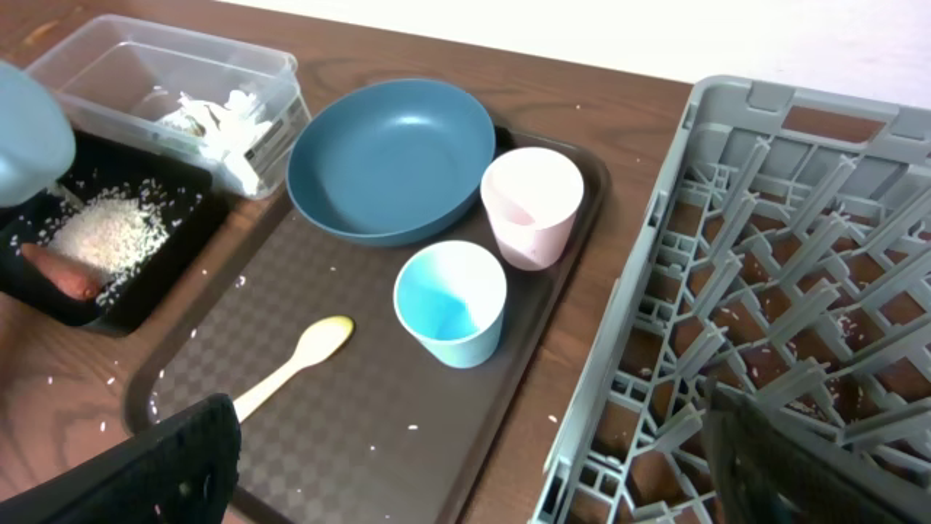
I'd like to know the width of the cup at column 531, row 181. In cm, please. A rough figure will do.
The width of the cup at column 531, row 181 is 7 centimeters.
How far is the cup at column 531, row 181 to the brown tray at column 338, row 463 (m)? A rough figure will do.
In the real scene, the cup at column 531, row 181 and the brown tray at column 338, row 463 are separated by 0.26 meters, point to point.
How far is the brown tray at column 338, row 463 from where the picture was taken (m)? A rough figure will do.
In camera coordinates, the brown tray at column 338, row 463 has a depth of 0.35 meters.
